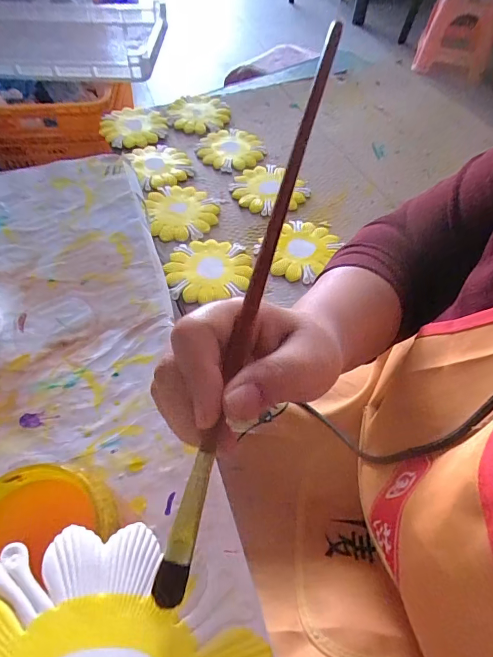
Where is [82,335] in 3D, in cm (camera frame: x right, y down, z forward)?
(-15.3, 0.7, 37.8)

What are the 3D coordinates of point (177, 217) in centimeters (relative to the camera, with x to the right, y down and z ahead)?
(-10.9, -17.7, 64.8)

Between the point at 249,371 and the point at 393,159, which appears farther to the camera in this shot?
the point at 393,159

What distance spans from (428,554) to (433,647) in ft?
0.17

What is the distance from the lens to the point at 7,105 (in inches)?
36.89

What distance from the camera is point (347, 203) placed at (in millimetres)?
698

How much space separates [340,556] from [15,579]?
0.32 m

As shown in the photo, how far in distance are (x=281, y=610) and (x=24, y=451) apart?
25.6 centimetres

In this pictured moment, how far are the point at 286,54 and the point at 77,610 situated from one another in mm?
1192

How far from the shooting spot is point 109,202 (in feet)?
1.56

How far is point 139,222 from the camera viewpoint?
1.496 feet

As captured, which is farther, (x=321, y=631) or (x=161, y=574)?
(x=321, y=631)

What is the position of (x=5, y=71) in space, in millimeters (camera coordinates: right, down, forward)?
(-595, -635, 1003)

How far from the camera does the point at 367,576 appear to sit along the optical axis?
37.2 centimetres

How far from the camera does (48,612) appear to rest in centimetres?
15.2

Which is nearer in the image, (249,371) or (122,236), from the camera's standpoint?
(249,371)

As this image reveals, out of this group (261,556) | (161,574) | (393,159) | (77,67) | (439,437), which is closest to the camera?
(161,574)

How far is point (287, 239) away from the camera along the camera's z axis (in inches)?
24.67

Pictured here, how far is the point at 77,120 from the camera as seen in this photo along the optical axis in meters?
0.96

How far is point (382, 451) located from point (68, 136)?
1074 millimetres

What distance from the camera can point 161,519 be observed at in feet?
0.96

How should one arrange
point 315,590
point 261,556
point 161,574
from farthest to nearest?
point 261,556
point 315,590
point 161,574

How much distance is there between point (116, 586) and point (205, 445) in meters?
0.07
